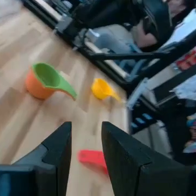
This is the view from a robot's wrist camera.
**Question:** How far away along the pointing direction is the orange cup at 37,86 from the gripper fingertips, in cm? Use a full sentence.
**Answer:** Moving straight along its axis, the tool tip reaches the level of the orange cup at 37,86 after 30.9 centimeters.

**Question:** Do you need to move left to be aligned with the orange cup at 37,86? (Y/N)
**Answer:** Y

